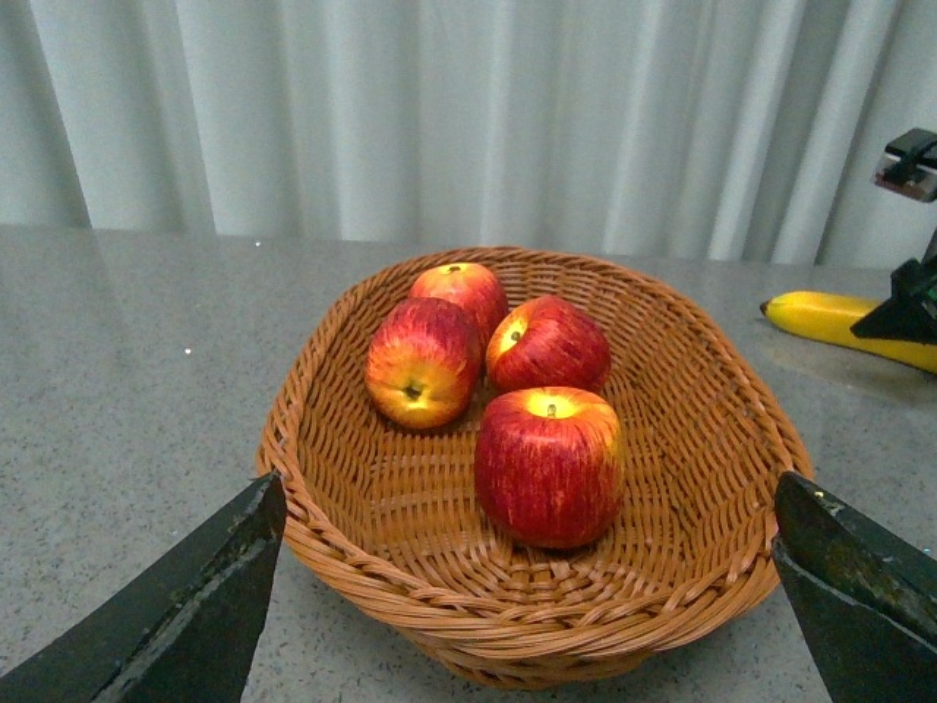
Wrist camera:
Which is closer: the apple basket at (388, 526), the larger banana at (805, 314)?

The apple basket is nearer the lens.

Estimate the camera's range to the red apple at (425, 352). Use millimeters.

Depth: 308mm.

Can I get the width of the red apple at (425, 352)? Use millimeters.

Looks like 61mm.

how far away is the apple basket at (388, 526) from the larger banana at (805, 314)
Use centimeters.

The distance is about 39.5cm.

